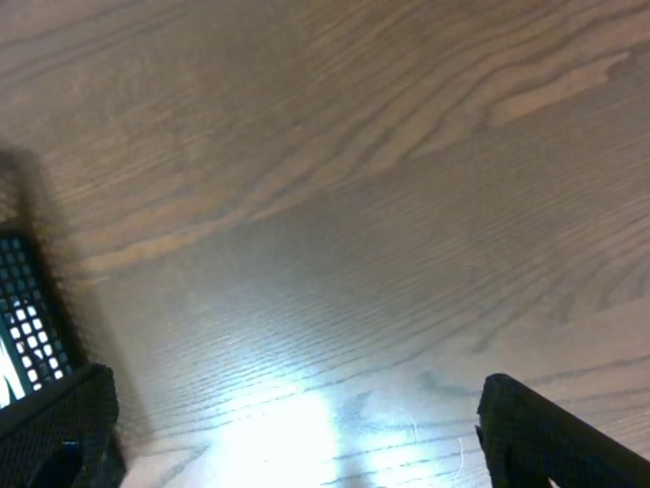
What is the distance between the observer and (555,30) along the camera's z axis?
37.0 cm

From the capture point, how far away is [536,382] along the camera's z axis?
39.6 centimetres

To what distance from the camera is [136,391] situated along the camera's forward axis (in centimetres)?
40.5

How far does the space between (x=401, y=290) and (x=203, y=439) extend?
232 mm

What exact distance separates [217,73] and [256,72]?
3.5 cm

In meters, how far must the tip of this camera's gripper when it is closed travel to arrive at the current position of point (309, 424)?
0.336

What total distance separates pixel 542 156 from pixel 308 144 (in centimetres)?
19.7

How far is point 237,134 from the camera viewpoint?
15.05 inches

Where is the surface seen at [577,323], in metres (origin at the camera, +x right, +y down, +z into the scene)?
(0.215, 0.068, 0.390)

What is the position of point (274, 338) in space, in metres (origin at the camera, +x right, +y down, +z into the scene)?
(-0.047, 0.085, 0.397)

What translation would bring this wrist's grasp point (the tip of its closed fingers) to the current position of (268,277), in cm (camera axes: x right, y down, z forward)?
(-4.4, -0.5, 29.8)

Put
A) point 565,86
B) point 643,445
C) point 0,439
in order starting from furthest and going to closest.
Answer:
1. point 643,445
2. point 565,86
3. point 0,439

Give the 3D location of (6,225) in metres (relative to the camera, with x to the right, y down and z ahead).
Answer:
(-0.303, -0.017, 0.394)

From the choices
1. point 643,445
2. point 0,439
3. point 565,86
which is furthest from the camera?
point 643,445

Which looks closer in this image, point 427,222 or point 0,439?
point 0,439

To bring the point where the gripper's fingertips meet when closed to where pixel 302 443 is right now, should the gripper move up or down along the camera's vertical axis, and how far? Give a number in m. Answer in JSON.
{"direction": "down", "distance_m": 0.150}

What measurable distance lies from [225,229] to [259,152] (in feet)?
0.246

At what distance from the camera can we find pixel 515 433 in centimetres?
8.2

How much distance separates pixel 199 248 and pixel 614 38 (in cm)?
38.7

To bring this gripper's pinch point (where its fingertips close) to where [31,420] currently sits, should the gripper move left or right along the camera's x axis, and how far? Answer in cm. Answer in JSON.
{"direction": "left", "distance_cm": 4.1}

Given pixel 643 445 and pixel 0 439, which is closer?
pixel 0 439

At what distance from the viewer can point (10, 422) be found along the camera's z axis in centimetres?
6.7

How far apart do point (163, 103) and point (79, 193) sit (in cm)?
11.4

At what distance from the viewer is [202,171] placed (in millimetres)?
386

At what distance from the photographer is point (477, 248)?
15.22 inches

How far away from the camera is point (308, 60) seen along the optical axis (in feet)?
1.233
